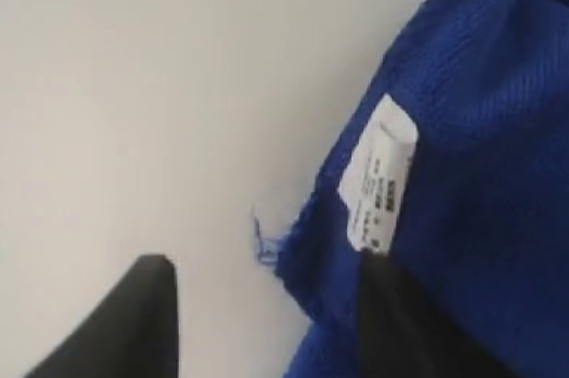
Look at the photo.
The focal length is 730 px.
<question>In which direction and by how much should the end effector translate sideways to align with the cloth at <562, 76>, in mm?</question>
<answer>63 millimeters to the right</answer>
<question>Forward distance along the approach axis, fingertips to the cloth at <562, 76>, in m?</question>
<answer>0.048 meters</answer>
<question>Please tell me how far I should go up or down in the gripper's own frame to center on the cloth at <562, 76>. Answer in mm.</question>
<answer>24 millimeters up</answer>
